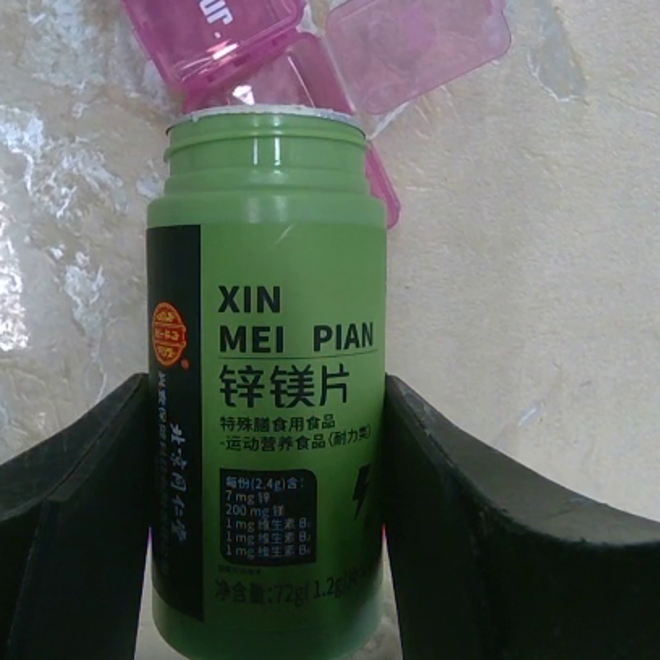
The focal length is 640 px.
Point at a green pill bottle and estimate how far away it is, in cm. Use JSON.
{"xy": [267, 236], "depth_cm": 10.9}
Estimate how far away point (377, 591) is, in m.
0.128
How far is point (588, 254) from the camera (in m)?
0.208
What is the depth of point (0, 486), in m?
0.082
